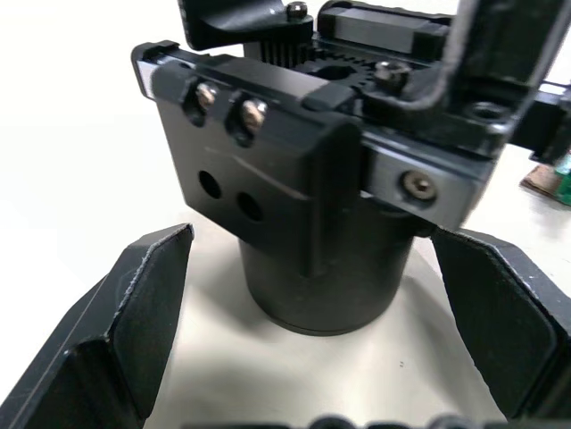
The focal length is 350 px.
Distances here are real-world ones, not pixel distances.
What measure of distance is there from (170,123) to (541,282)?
0.243ft

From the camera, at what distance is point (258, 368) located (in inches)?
3.65

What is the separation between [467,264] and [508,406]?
29 mm

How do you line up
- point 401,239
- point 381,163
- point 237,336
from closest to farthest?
point 381,163, point 401,239, point 237,336

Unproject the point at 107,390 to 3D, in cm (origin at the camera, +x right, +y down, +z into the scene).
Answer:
(-3.0, 3.0, 5.9)

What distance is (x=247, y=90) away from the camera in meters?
0.055

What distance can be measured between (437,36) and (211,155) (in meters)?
0.047

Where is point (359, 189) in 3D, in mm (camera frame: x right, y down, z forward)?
(13, -4, 60)

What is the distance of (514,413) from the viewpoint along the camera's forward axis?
6.4 centimetres

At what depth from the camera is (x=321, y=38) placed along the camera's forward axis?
0.077 m

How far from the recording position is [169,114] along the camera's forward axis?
0.064 m

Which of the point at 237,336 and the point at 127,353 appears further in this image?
the point at 237,336

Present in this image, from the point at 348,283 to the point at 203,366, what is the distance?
45mm

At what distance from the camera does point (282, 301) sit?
8.7 centimetres

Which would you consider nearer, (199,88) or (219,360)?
(199,88)

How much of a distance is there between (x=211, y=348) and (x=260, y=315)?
0.053 ft

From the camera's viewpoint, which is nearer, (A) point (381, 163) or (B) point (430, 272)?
(A) point (381, 163)

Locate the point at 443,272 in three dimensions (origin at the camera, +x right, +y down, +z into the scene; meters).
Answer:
(0.041, 0.015, 0.090)

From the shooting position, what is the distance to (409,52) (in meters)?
0.069

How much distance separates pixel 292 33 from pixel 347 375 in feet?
0.274

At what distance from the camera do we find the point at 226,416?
0.278 feet

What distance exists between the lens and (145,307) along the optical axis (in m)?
0.068

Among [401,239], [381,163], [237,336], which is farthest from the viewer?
[237,336]
